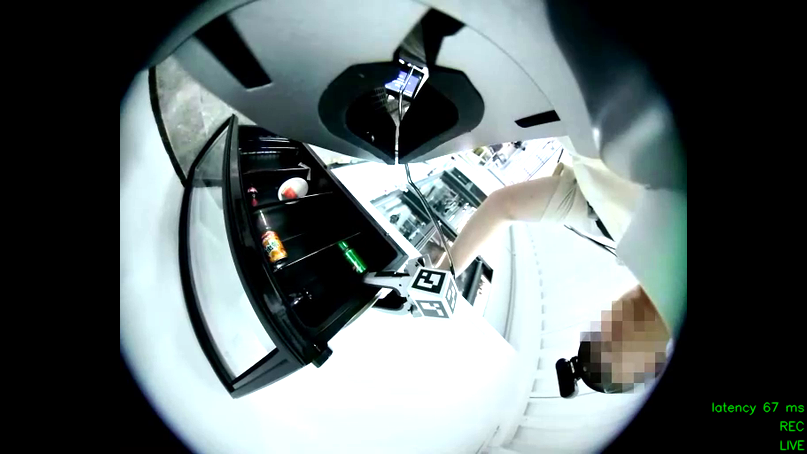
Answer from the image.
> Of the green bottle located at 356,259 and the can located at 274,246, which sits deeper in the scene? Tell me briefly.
That would be the green bottle.
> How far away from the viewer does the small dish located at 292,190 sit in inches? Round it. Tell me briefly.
Estimated at 19 in.
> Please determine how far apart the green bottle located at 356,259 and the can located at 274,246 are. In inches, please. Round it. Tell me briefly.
It comes to 11 in.
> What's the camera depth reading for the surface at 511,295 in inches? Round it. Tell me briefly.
52 in.
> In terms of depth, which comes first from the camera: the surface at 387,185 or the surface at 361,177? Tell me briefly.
The surface at 361,177, it seems.
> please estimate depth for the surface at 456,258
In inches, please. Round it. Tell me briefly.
Close to 12 in.
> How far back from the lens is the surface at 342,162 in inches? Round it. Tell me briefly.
Depth: 43 in.
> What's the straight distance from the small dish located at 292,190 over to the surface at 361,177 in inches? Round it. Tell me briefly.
Roughly 28 in.
